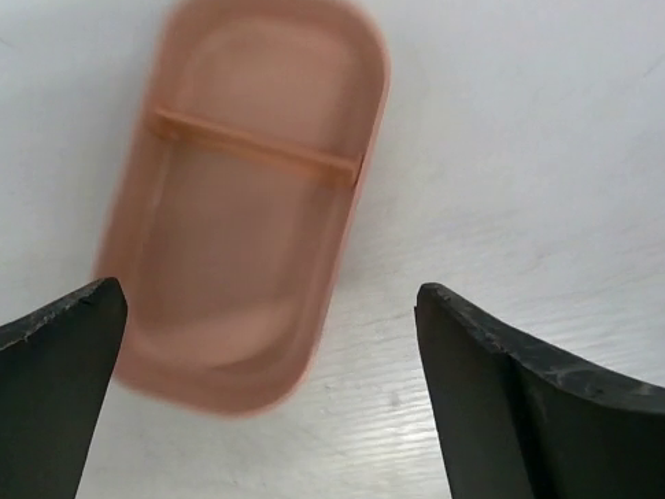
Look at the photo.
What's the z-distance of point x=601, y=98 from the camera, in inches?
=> About 11.0 in.
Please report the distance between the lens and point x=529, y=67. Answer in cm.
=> The depth is 27.8 cm.
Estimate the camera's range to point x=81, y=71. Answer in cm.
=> 26.7 cm or so.
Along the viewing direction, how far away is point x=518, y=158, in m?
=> Approximately 0.278 m.
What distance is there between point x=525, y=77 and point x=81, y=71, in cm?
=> Around 22.8 cm.
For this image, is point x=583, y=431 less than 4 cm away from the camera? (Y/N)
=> N.
